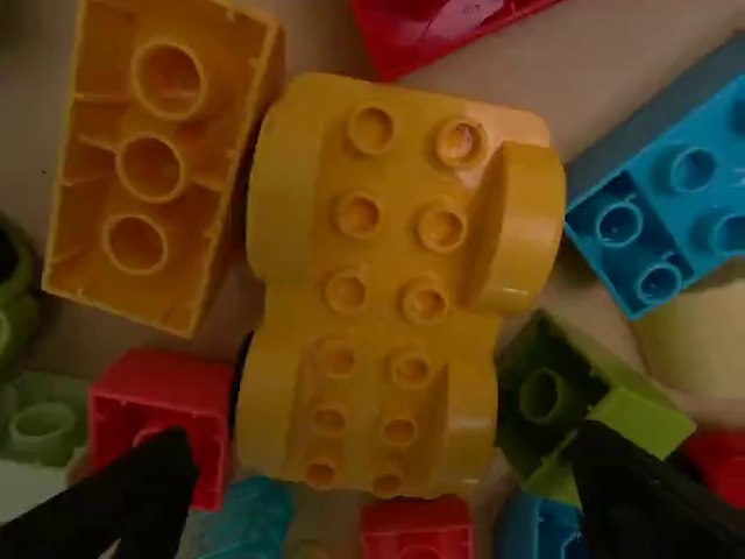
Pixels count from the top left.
From the camera's view, which side of the orange-yellow block at <150, 162> should I push, left or right, to slide it toward the yellow car-shaped block at <380, 280>?
left

In a horizontally flipped copy of this image, which side of the yellow car-shaped block at <380, 280> would the orange-yellow block at <150, 162> be on, left or right?
right

